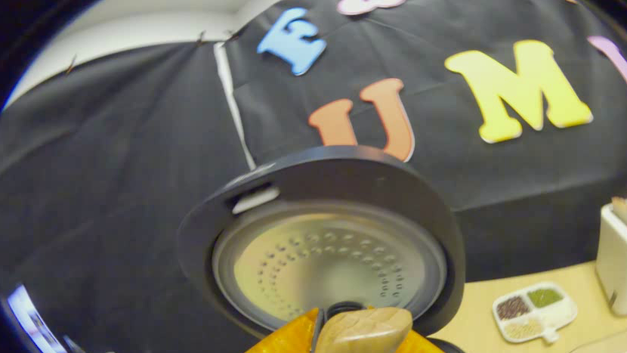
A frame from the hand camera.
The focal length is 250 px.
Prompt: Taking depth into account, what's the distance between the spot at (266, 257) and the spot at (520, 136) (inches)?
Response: 27.6 in

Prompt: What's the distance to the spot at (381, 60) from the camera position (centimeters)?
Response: 69.2 cm

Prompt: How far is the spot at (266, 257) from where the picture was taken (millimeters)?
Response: 159 mm

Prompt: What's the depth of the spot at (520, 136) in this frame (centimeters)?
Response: 48.0 cm

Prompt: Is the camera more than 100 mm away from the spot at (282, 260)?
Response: yes

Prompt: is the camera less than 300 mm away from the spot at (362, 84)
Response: no

